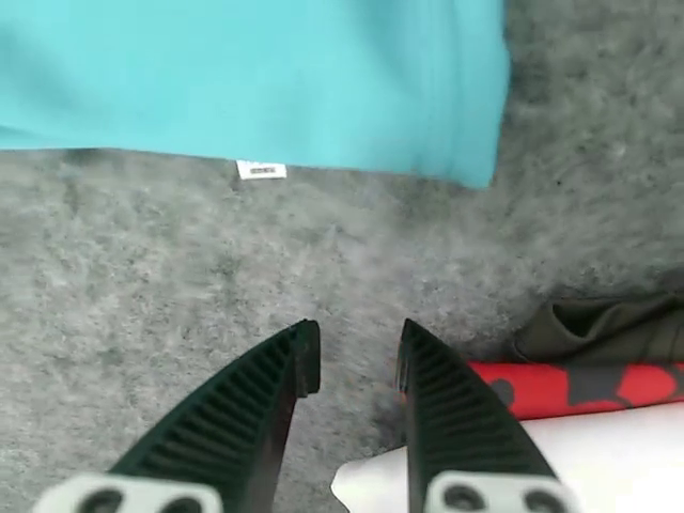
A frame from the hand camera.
shallower of the dark olive fabric garment @ 610,330 and the spot at pixel 244,94 = spot at pixel 244,94
farther-by the spot at pixel 591,118 vs the spot at pixel 237,453 (mm) = 54
the spot at pixel 424,79-the spot at pixel 280,277 closer to camera = spot at pixel 424,79
distance camera to the spot at pixel 389,215 (mm) = 154
the spot at pixel 28,428 observed depth (mm) = 202
the dark olive fabric garment @ 610,330 distance from the spot at pixel 424,79 (mm) = 106
